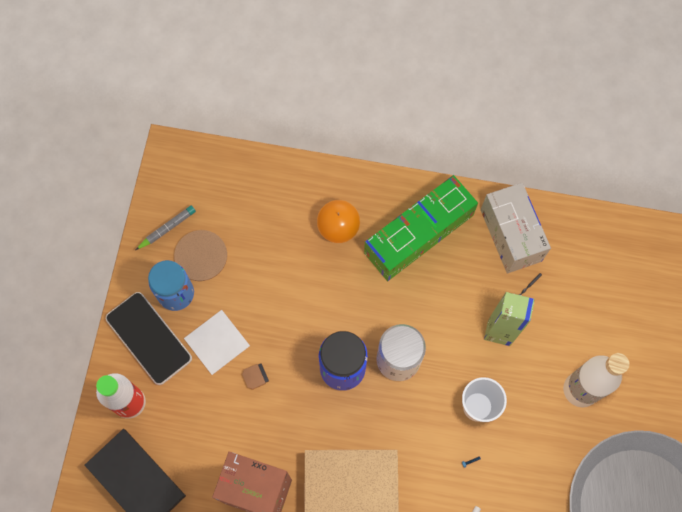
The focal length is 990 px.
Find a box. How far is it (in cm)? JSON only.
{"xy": [133, 476], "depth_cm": 158.9}
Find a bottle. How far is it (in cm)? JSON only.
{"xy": [595, 380], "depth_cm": 149.6}
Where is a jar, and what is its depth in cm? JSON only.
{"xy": [170, 285], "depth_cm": 159.6}
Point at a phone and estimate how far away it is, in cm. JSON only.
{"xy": [148, 338], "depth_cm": 166.9}
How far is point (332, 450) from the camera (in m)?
1.585
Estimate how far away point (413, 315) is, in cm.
169.0
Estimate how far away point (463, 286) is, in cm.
170.5
